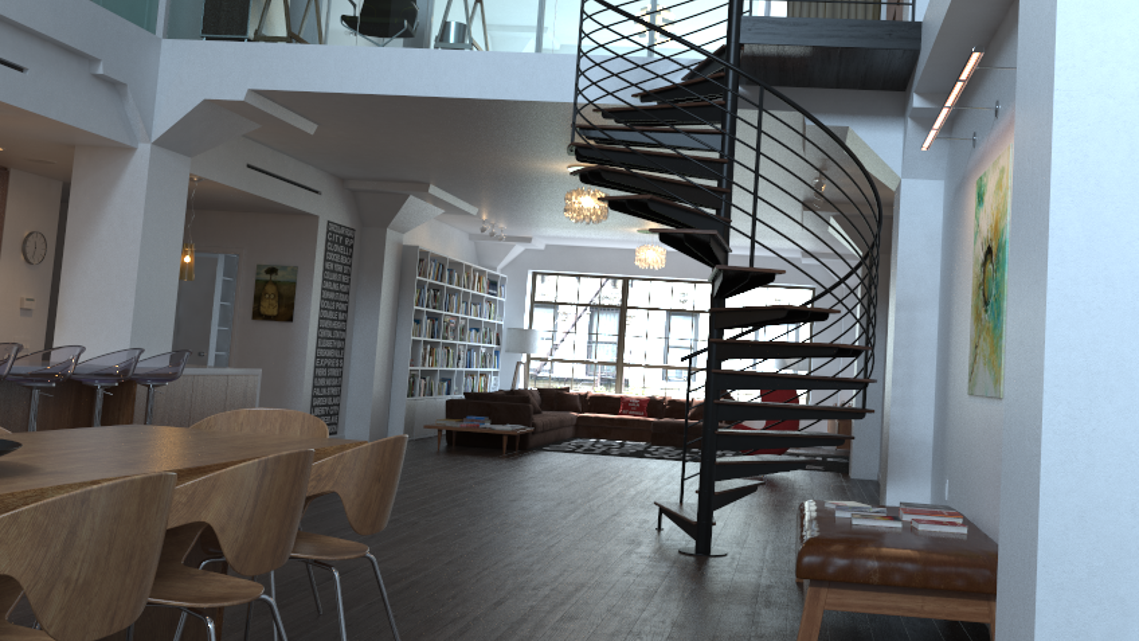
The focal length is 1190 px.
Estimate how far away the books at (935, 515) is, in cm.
575.1
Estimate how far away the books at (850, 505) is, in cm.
606.5
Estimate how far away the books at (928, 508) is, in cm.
606.6
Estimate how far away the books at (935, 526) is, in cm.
542.2
